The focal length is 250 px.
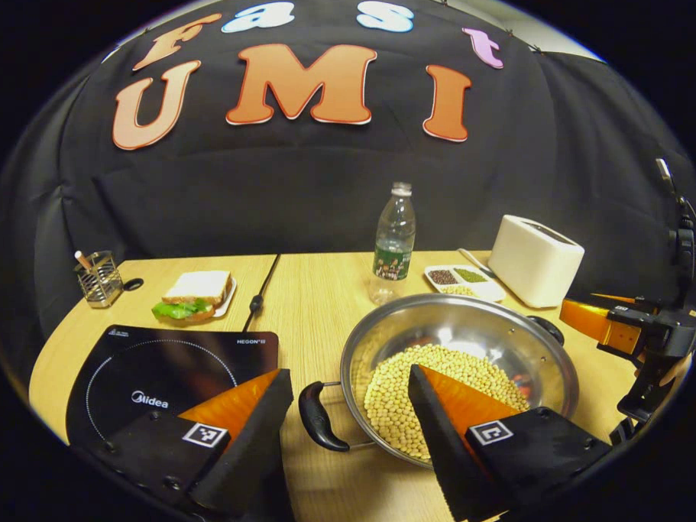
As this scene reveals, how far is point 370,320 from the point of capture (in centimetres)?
26.4

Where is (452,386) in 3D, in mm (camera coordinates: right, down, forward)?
(59, 79, 111)

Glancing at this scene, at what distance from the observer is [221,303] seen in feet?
1.236

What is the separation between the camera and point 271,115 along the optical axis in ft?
1.541

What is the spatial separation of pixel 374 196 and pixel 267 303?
417mm

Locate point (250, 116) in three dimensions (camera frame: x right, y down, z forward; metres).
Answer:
(-0.230, -0.397, 0.458)

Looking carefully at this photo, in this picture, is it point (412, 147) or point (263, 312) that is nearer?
point (263, 312)

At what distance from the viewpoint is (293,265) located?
0.561m

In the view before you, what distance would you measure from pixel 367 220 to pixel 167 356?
0.586m

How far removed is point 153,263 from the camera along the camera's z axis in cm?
53.0

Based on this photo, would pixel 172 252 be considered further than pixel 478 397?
Yes

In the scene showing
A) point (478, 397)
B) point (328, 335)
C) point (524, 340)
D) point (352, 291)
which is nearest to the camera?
point (478, 397)

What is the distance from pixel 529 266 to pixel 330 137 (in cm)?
56.8

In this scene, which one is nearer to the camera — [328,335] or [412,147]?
[328,335]

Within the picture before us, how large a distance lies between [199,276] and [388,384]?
0.392 m

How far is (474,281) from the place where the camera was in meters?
0.492

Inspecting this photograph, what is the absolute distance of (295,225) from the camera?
0.636m

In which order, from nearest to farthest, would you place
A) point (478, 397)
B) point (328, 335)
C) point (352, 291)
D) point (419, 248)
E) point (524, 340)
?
1. point (478, 397)
2. point (524, 340)
3. point (328, 335)
4. point (352, 291)
5. point (419, 248)

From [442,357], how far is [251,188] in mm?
578

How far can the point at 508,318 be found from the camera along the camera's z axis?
0.902 feet

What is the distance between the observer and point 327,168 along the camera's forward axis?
56.6cm

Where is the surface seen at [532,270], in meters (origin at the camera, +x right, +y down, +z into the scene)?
(0.397, 0.019, 0.415)

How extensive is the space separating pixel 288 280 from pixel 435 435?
17.68 inches
